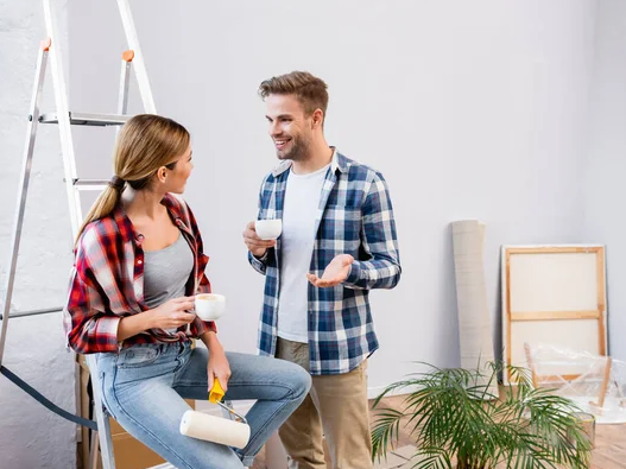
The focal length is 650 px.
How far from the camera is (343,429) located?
6.71 ft

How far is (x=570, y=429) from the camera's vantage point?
7.05 feet

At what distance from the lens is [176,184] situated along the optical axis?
66.0 inches

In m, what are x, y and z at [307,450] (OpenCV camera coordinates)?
(-0.02, 0.72, 2.18)

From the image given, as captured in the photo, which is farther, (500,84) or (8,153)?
(500,84)

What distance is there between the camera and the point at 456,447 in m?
2.13

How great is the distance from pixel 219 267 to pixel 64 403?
1.00 meters

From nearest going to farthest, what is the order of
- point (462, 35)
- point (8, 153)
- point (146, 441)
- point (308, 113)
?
point (146, 441), point (308, 113), point (8, 153), point (462, 35)

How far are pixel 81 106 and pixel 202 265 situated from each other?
154 centimetres

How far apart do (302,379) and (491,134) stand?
9.75ft

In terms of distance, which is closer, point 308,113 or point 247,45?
point 308,113

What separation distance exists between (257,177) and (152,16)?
3.15 feet

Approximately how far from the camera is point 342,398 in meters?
2.05

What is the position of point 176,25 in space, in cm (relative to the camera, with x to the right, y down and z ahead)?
(-68, -104, 324)

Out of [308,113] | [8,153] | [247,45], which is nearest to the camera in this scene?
[308,113]

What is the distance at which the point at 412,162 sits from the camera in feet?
13.1

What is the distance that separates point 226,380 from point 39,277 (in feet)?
4.89

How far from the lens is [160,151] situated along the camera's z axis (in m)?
1.62

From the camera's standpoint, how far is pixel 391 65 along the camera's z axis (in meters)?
3.86

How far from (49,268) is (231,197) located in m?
1.02

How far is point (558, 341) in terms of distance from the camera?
4.28 meters

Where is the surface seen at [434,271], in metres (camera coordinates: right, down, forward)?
(0.76, 0.23, 4.10)

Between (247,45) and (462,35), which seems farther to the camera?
(462,35)
